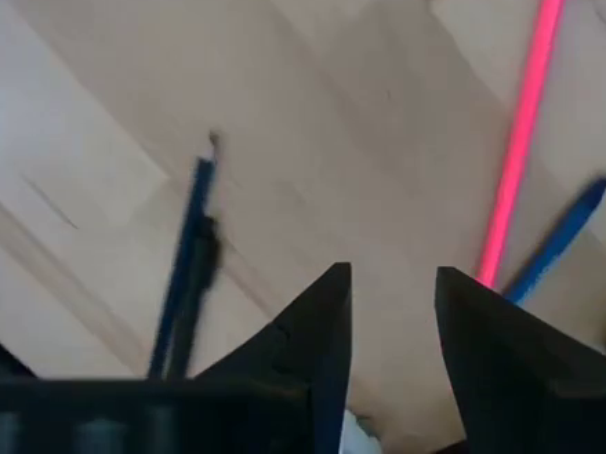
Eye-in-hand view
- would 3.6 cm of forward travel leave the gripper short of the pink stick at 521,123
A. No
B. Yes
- B
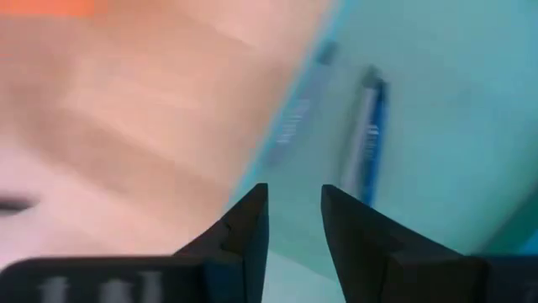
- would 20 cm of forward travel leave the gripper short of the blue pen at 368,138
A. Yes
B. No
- B
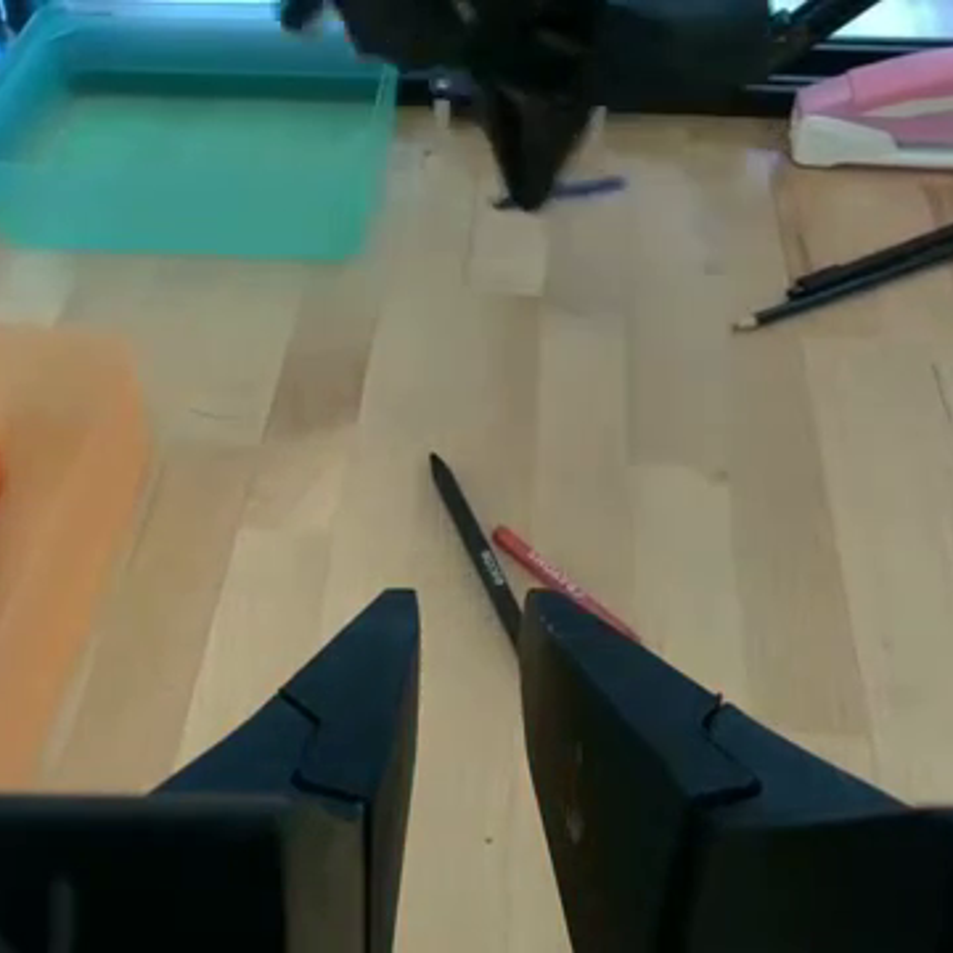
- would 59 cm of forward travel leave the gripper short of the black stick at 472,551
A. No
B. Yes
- A
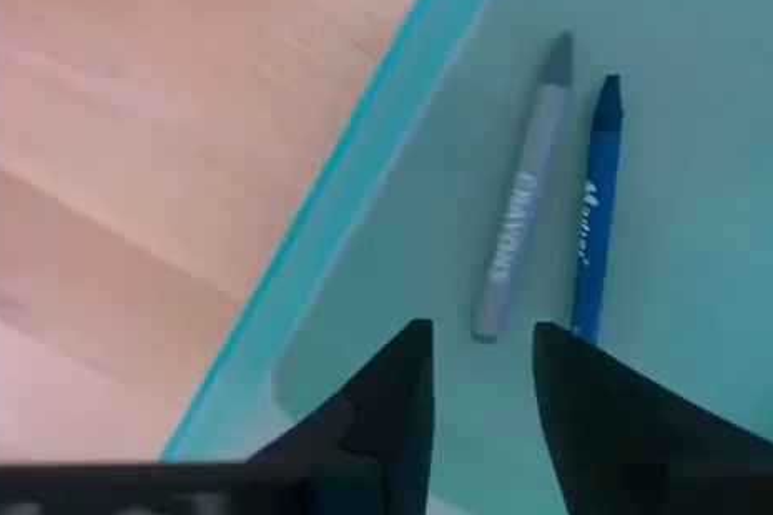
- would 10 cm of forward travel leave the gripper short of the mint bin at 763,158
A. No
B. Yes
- A
